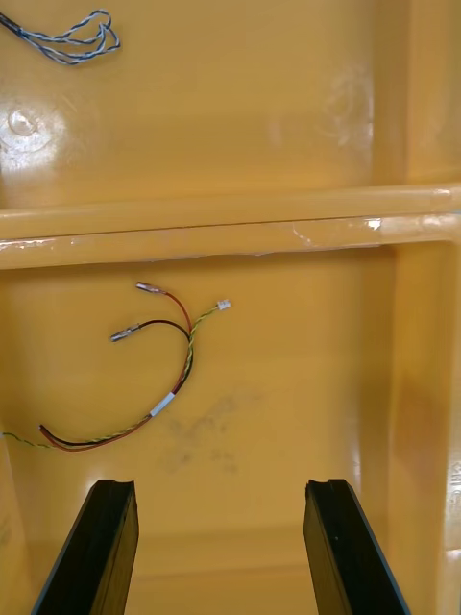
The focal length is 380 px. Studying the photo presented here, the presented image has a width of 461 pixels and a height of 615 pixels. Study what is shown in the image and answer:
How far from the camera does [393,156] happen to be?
259 millimetres

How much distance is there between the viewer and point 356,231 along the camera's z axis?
20.2 centimetres

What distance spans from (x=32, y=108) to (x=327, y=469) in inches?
13.33

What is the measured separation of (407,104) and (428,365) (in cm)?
17.5

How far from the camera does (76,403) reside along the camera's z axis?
0.932 feet

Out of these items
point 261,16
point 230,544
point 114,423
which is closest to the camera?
point 261,16

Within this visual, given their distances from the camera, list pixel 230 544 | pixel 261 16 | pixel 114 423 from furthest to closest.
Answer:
pixel 230 544
pixel 114 423
pixel 261 16

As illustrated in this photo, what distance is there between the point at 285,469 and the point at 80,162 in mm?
274

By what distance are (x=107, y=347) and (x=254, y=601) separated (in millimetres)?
243

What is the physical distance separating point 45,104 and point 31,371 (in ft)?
0.603

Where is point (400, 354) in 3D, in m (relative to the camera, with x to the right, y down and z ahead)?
(0.133, 0.035, 0.282)

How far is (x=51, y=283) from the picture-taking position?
265 mm

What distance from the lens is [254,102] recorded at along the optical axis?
24.7cm

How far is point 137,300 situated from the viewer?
270 mm

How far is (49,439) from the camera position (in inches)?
11.40

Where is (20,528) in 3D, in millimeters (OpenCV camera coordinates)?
(-164, 179, 304)

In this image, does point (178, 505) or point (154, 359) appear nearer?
point (154, 359)

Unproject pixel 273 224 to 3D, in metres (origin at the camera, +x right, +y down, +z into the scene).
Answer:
(0.027, -0.044, 0.200)

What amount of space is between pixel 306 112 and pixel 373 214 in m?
0.098

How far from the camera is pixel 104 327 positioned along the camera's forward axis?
273 mm

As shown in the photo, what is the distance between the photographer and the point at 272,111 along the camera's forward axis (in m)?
0.249

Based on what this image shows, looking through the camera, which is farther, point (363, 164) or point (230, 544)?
point (230, 544)
